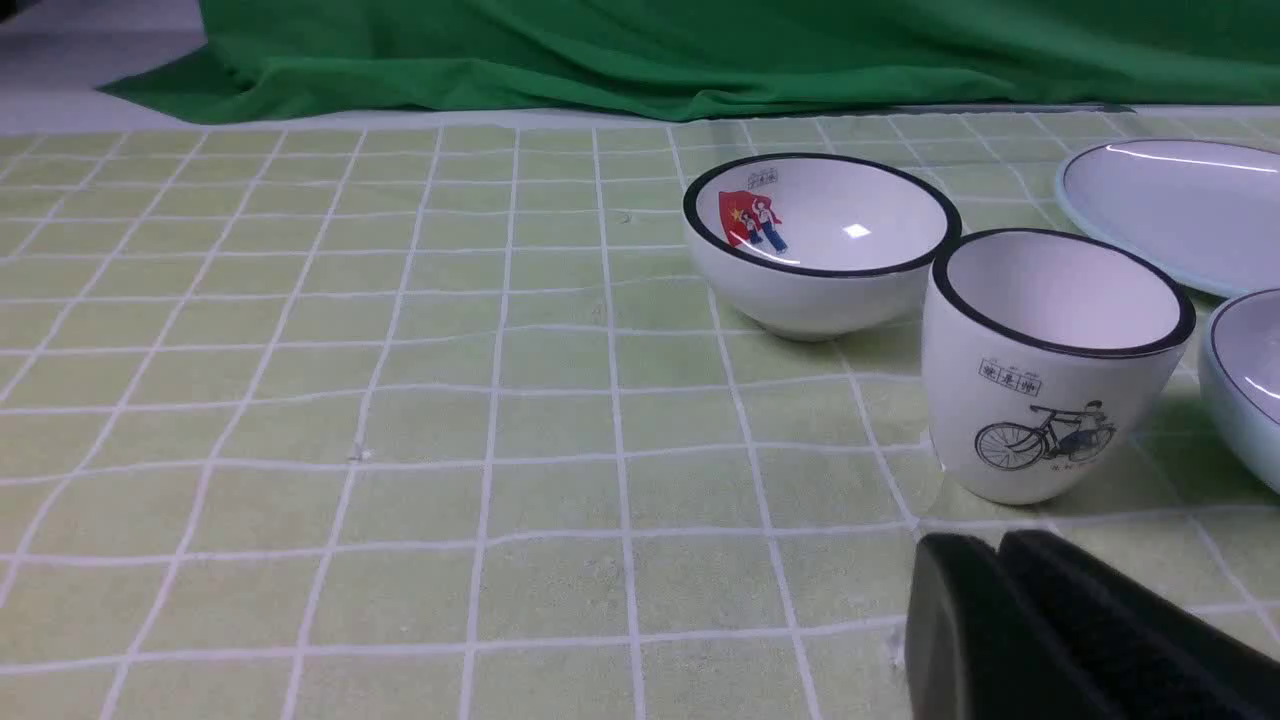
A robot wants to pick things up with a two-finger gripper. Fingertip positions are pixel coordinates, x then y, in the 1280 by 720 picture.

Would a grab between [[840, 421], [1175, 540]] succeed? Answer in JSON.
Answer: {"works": false, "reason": "misses"}

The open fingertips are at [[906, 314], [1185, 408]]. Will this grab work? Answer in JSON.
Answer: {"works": true}

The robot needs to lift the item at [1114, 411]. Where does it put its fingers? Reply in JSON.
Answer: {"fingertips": [[894, 327], [1188, 409]]}

